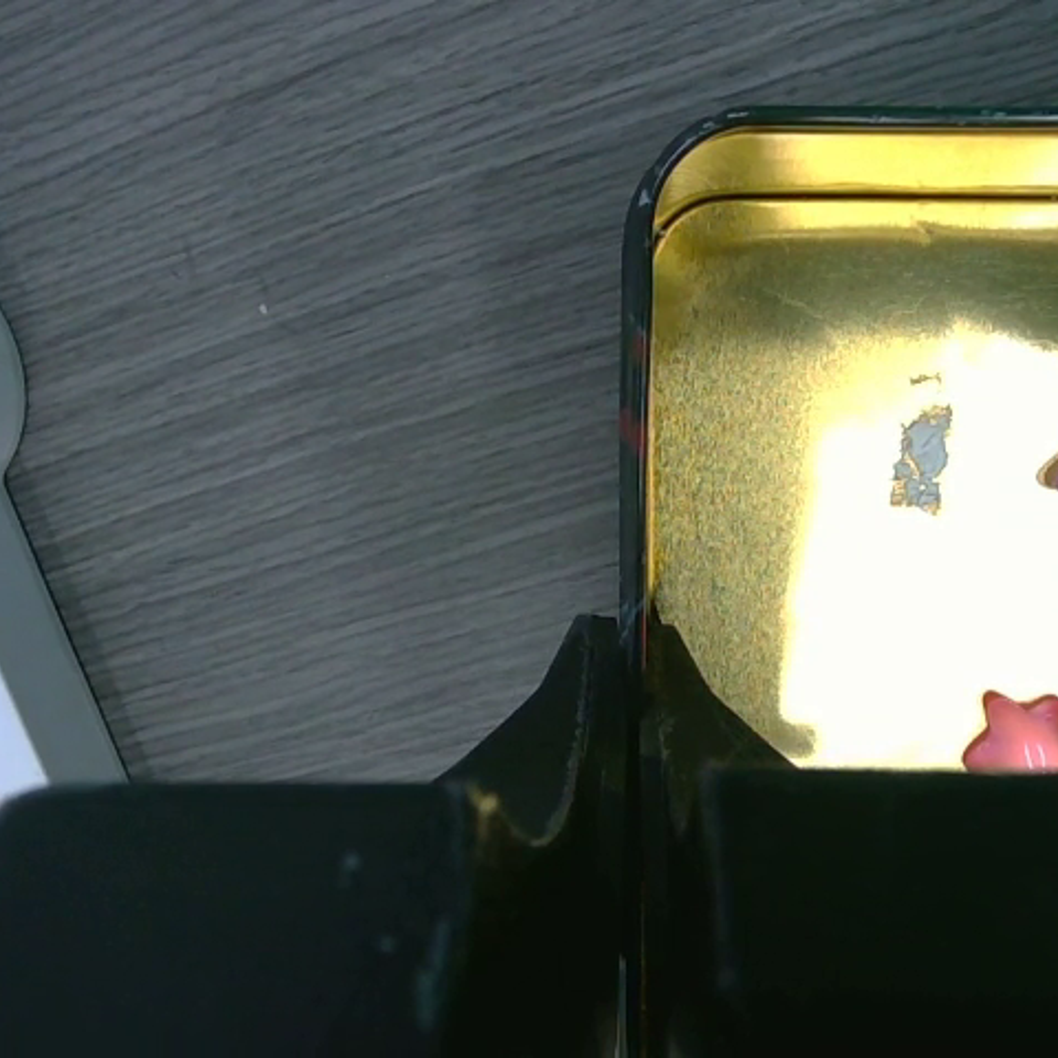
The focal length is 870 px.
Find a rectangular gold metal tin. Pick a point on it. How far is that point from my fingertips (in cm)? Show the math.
Where the fingertips would meet: at (628, 640), depth ≈ 14.9 cm
Rectangular gold metal tin: at (858, 276), depth ≈ 14.9 cm
Forward = object depth - fingertip depth = 14.9 - 14.9 = 0.0 cm
Right of the fingertips ≈ 4.0 cm
Down from the fingertips ≈ -6.2 cm
Total distance = √(forward² + right² + down²) = √(0.0² + 4.0² + (-6.2)²) = 7.4 cm
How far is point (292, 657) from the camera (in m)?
0.181
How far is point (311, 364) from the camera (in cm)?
17.0
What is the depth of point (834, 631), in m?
0.158
